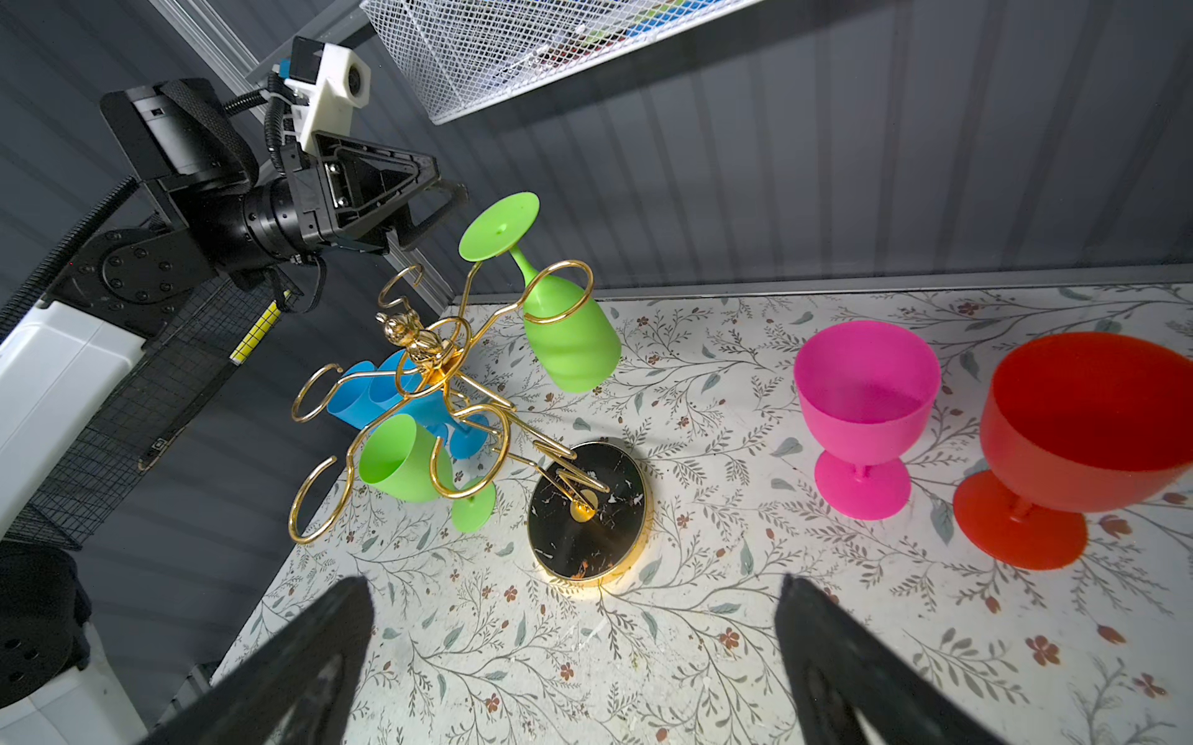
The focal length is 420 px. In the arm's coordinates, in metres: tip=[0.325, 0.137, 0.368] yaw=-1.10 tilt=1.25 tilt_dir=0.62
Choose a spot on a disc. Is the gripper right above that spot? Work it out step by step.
Disc: at (586, 552)
Where the gripper would land: (758, 725)
Gap right in the image ≈ -0.136 m
Gap up in the image ≈ 0.142 m
Image right, in the arm's axes = (cos(yaw), sin(yaw)) = (cos(-1.10), sin(-1.10)) = (0.454, -0.891)
Image up, in the arm's axes = (-sin(yaw), cos(yaw)) = (0.891, 0.454)
Move = gap right × image right + gap up × image up = -0.136 × (0.454, -0.891) + 0.142 × (0.891, 0.454) = (0.065, 0.186) m
Target = tip + move = (0.325, 0.137) + (0.065, 0.186) = (0.390, 0.323) m
Length of the move = √(0.065² + 0.186²) = 0.197 m
Lined up (within 0.02 m)? 0.197 ≥ 0.02, so no
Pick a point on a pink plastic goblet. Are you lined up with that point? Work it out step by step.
Pink plastic goblet: at (867, 368)
Where the gripper would land: (758, 725)
Gap right in the image ≈ 0.154 m
Gap up in the image ≈ 0.191 m
Image right, in the arm's axes = (cos(yaw), sin(yaw)) = (cos(-1.10), sin(-1.10)) = (0.454, -0.891)
Image up, in the arm's axes = (-sin(yaw), cos(yaw)) = (0.891, 0.454)
Move = gap right × image right + gap up × image up = 0.154 × (0.454, -0.891) + 0.191 × (0.891, 0.454) = (0.240, -0.051) m
Target = tip + move = (0.325, 0.137) + (0.240, -0.051) = (0.565, 0.086) m
Length of the move = √(0.240² + (-0.051)²) = 0.245 m
Lined up (within 0.02 m)? 0.245 ≥ 0.02, so no
